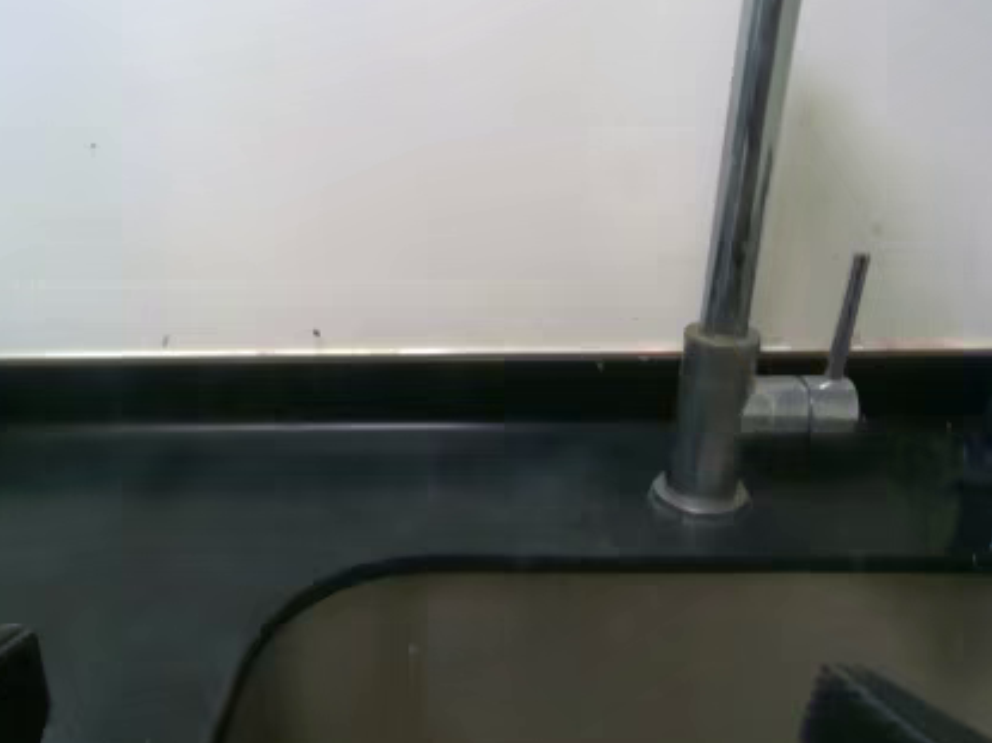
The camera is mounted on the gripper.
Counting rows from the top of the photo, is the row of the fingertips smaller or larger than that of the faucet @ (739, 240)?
larger
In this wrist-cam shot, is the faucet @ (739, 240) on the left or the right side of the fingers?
right
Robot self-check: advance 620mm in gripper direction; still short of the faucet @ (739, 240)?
no
